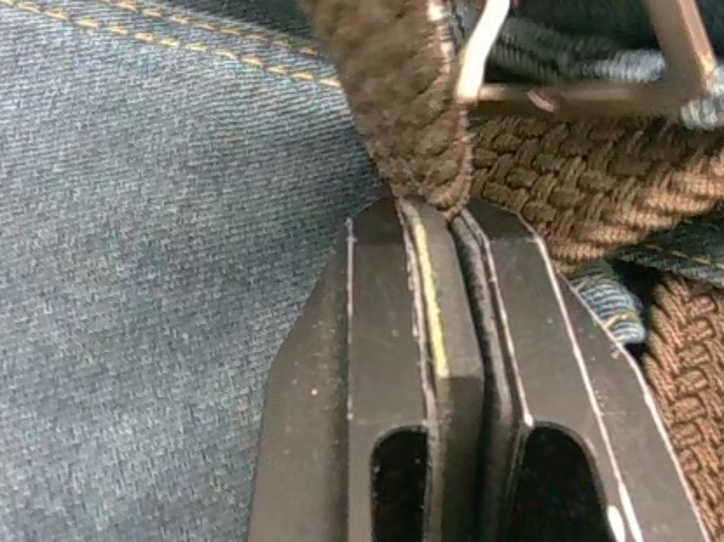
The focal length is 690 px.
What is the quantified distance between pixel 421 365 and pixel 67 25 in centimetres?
9.0

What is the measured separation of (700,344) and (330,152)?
2.50 inches

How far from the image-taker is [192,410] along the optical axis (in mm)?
98

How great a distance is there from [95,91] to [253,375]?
2.09 inches

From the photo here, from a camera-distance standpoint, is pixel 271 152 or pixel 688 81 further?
pixel 271 152

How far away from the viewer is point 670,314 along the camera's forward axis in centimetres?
9.7

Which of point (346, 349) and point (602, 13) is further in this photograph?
point (602, 13)

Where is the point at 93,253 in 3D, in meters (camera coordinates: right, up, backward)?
(-0.040, 0.003, -0.103)

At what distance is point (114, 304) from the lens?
0.332 feet

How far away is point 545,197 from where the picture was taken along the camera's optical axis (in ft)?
0.298

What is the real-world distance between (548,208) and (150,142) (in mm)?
63

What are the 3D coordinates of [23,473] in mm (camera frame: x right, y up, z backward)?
(-43, -26, -91)

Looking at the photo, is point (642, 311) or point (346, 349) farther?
point (642, 311)

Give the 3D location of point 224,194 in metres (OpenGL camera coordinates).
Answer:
(-0.022, 0.012, -0.110)

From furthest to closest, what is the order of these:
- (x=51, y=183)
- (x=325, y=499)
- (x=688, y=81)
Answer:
(x=51, y=183) → (x=688, y=81) → (x=325, y=499)

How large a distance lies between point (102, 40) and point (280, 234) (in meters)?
0.045

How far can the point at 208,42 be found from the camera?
0.379 feet

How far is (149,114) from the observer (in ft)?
0.366

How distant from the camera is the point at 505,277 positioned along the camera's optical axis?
6.8 cm

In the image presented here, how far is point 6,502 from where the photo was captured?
0.291 ft

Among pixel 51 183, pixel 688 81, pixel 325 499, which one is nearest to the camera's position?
pixel 325 499

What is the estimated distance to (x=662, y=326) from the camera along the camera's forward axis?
97 mm
